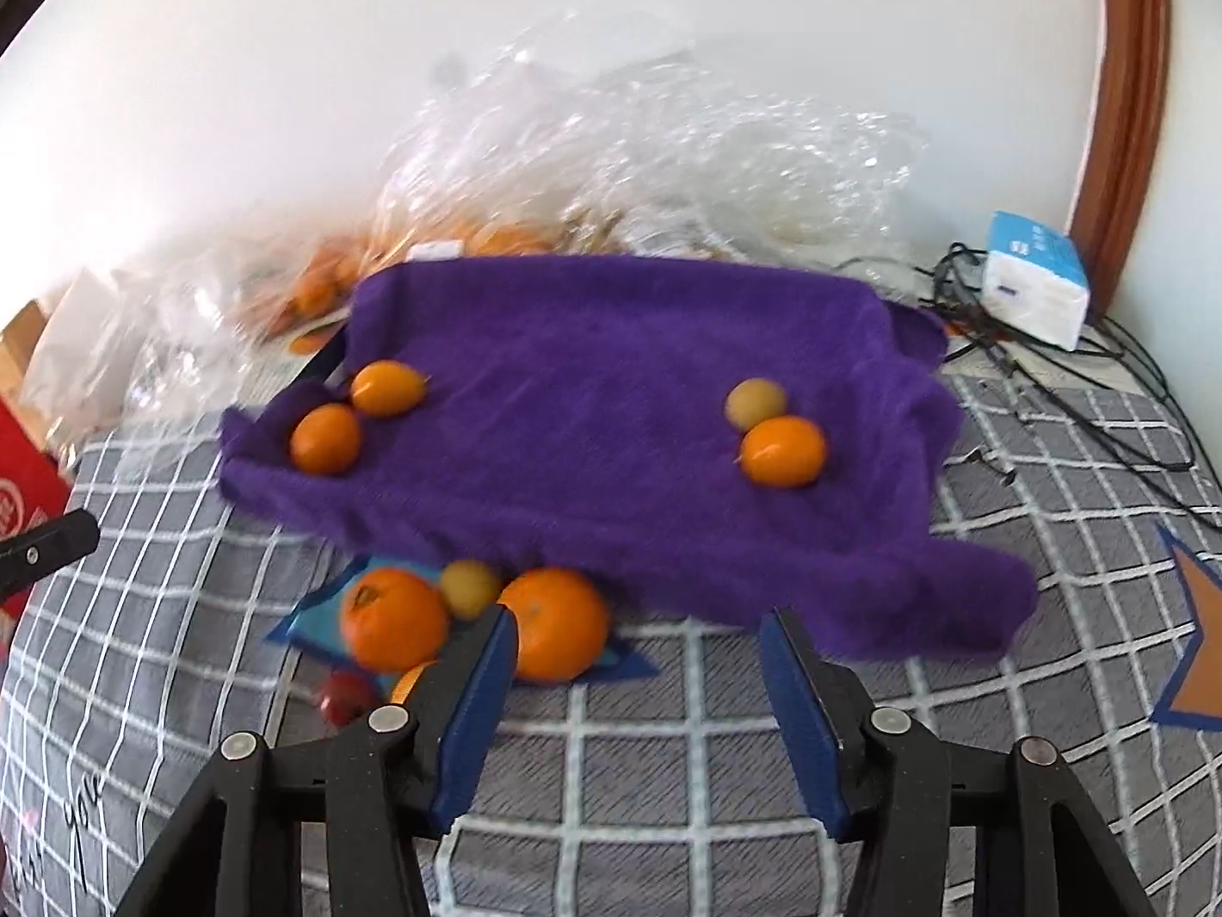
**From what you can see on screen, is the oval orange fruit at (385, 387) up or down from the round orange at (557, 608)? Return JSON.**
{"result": "up"}

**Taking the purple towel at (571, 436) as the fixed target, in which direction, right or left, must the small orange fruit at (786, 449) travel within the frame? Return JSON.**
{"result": "left"}

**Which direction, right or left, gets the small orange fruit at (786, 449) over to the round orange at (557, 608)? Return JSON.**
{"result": "left"}

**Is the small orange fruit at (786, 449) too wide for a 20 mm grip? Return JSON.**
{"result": true}

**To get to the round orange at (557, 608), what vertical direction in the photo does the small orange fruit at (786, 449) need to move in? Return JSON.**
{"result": "down"}

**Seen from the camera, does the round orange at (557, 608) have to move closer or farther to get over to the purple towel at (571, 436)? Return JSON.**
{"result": "farther"}

